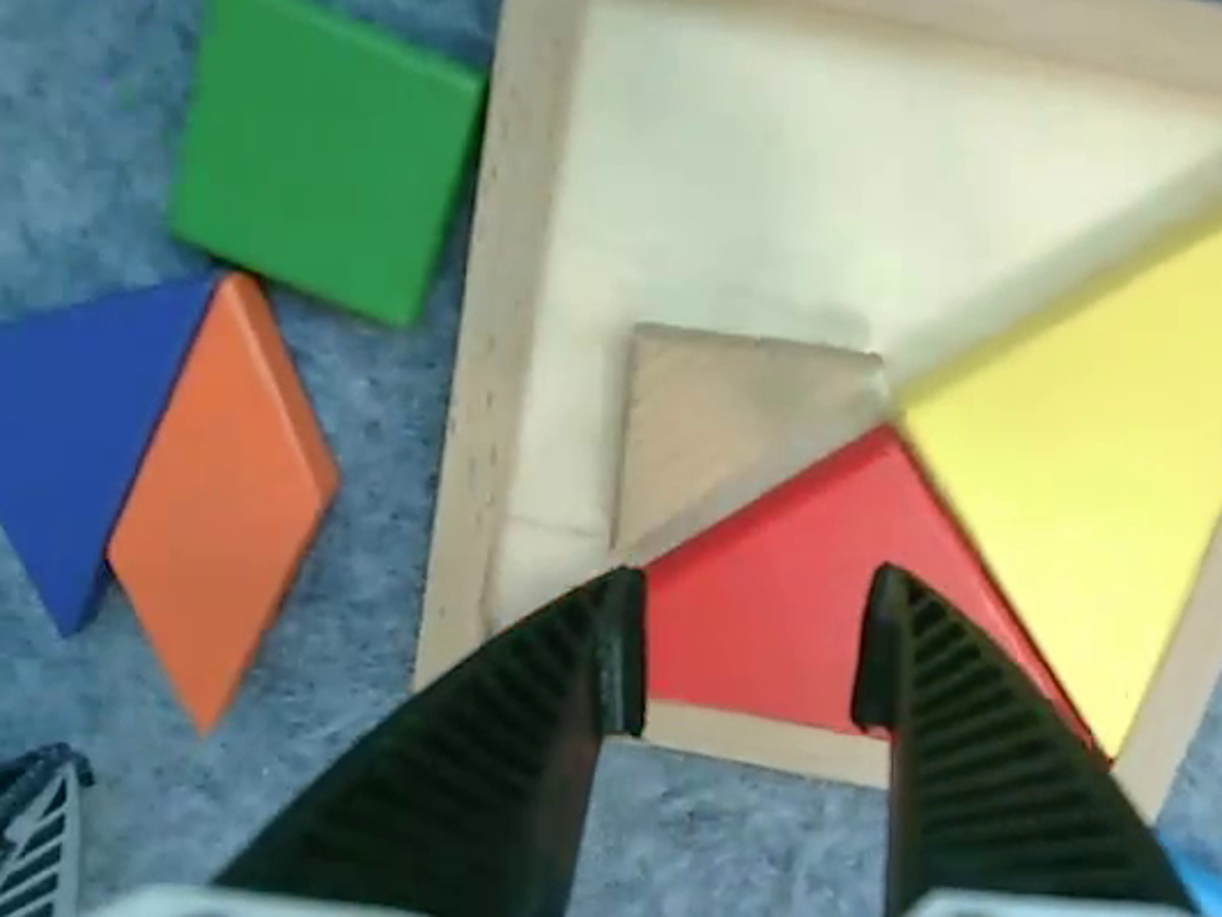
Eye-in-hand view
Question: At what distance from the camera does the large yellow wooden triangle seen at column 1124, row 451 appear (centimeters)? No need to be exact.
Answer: 14

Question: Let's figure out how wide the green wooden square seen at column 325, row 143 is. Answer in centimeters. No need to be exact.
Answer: 4

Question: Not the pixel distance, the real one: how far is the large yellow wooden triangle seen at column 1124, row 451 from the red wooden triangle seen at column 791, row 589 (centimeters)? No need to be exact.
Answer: 5

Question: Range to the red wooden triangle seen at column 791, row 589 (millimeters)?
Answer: 152

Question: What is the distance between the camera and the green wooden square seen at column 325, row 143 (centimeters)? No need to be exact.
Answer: 13

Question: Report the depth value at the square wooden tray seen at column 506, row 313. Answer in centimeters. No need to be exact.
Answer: 14

